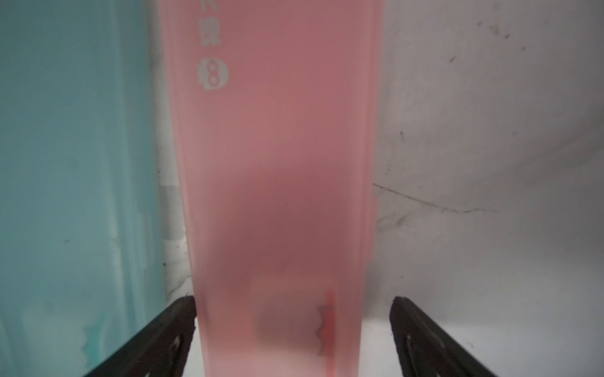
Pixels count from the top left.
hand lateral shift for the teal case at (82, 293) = left: 117 mm
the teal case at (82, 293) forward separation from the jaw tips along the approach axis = 15 mm
